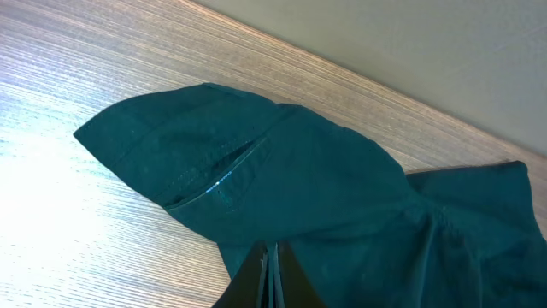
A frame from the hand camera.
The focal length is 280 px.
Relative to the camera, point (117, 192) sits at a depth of 27 cm.
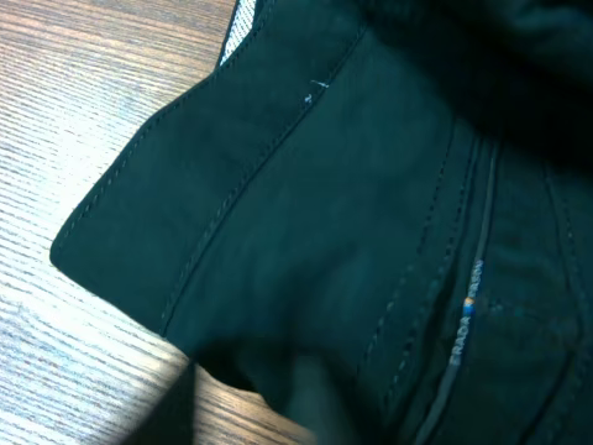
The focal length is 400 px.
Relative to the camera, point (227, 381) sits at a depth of 13 cm.
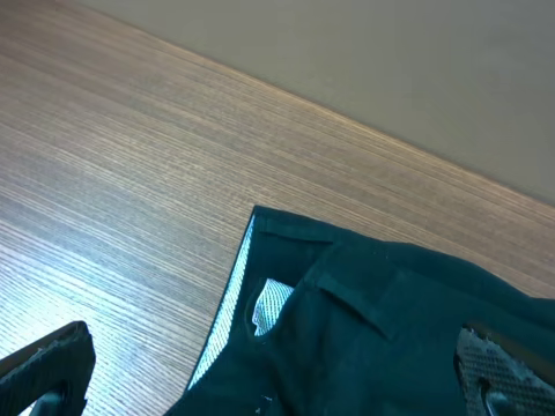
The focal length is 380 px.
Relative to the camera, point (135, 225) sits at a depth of 26 cm.
